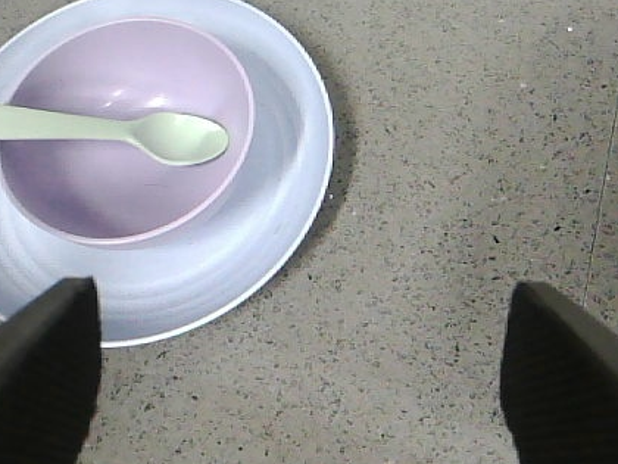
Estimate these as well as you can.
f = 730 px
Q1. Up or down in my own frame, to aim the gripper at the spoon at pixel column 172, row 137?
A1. Move the gripper down.

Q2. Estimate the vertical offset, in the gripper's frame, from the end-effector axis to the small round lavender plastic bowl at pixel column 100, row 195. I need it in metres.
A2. The gripper should go 0.097 metres down.

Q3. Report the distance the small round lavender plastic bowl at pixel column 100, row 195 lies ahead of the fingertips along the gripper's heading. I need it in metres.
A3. About 0.265 metres, forward only.

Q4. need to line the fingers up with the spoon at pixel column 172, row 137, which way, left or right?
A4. Easy: left.

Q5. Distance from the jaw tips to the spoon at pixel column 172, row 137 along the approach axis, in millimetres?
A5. 281 millimetres or so.

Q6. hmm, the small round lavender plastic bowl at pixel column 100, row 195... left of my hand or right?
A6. Left, no doubt.

